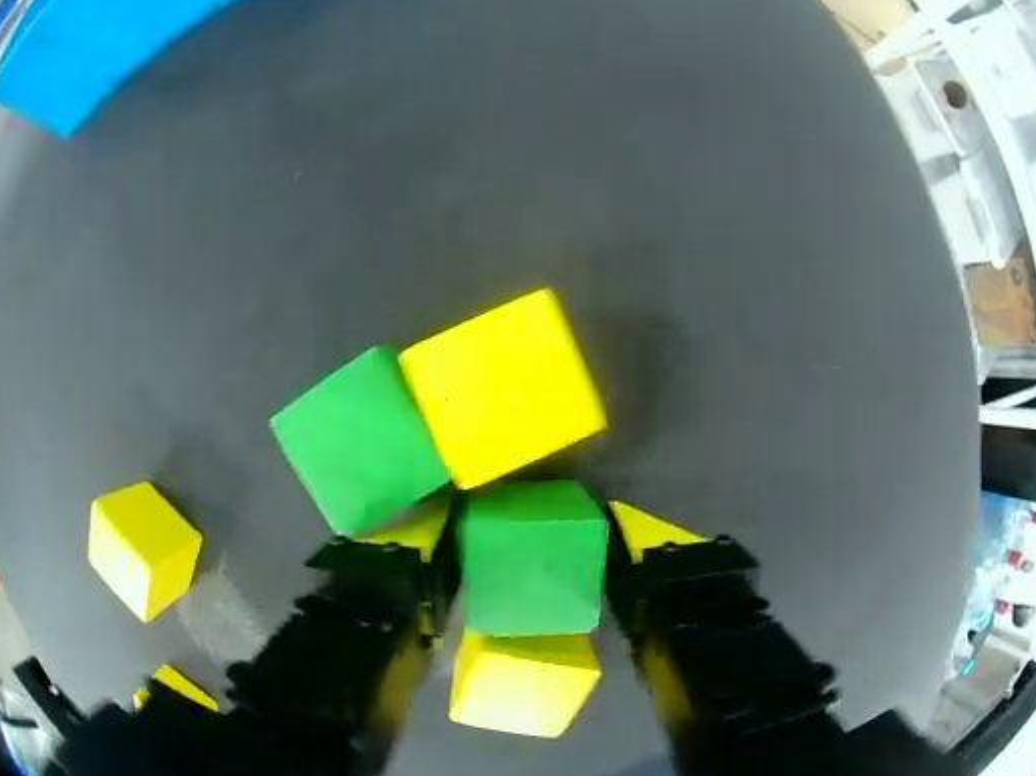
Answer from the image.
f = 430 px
- Not the length, the width: how wide is the yellow cube at <504, 388>? A rough figure will do.
- 3 centimeters
- What's the z-distance of the green cube at <531, 561> from the camera? A rough figure will do.
- 8 centimeters
- How far is the yellow cube at <504, 388> away from the green cube at <531, 561>? A rough figure will do.
- 4 centimeters
